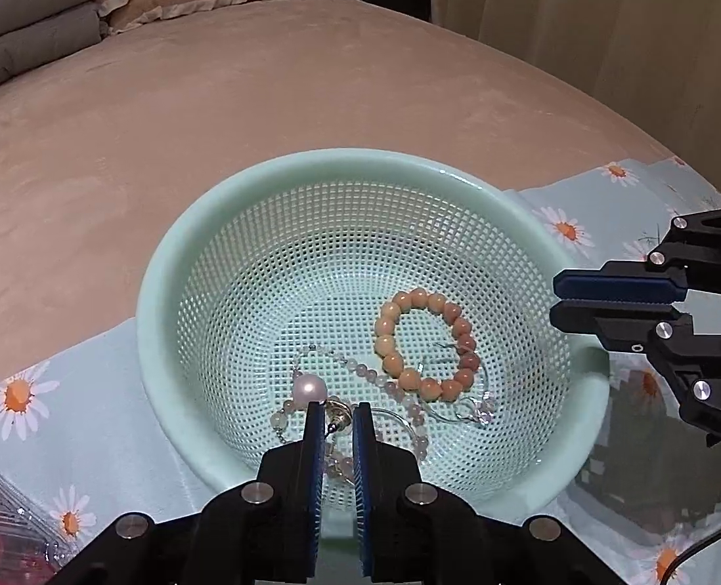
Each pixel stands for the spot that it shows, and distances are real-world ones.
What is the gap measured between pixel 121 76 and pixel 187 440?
0.668m

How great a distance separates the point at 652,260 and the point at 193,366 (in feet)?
0.662

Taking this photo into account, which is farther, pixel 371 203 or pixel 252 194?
pixel 371 203

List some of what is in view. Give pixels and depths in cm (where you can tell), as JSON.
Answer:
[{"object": "orange bead bracelet", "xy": [404, 377]}, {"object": "mint green perforated basket", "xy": [230, 203], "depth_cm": 19.4}, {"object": "pink bed", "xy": [106, 163], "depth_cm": 33.7}, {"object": "pearl earring", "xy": [308, 389], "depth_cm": 21.1}, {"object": "folded grey blanket", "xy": [0, 27]}, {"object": "pale pink-grey bead necklace", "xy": [369, 372]}]

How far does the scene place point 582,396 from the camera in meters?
0.147

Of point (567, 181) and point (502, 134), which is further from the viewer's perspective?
point (502, 134)

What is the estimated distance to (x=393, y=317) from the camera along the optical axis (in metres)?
0.239

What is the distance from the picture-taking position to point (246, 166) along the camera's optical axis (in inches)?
13.22

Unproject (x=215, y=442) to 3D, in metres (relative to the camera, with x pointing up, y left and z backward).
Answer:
(-0.048, 0.046, -0.117)

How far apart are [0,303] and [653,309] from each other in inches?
15.79

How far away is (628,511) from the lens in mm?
176

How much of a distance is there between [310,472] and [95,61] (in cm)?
90.7

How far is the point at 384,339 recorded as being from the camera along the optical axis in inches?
8.91

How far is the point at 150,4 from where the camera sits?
804 mm

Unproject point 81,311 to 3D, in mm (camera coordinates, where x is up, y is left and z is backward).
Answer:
(-10, 185, -223)

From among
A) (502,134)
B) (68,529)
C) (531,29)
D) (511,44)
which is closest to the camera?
(68,529)

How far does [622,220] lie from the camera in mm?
343

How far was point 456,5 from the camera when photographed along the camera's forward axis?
1247mm
